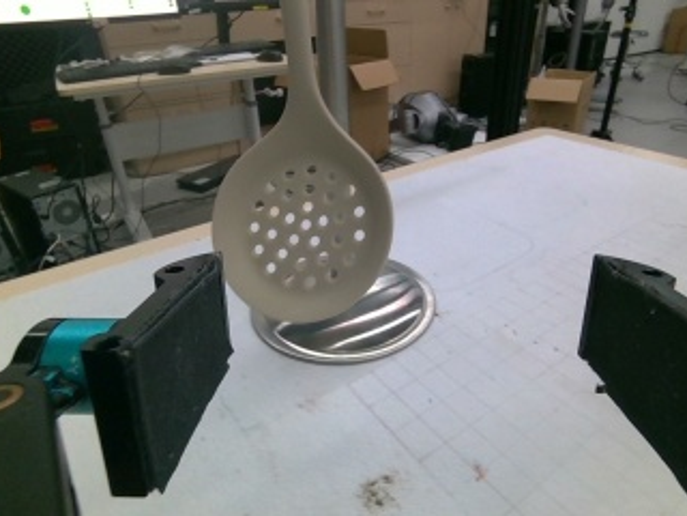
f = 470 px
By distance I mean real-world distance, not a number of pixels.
From pixel (426, 119) to pixel (33, 302) it is 2.5 metres.
Looking at pixel (33, 302) and pixel (271, 93), what sits nearer the lens is pixel (33, 302).
The camera's distance to pixel (372, 334) comes out to 0.3 metres.
Pixel (539, 65) is at a depth of 3.4 metres.
The picture puts pixel (630, 235) at a depth of 0.5 metres.
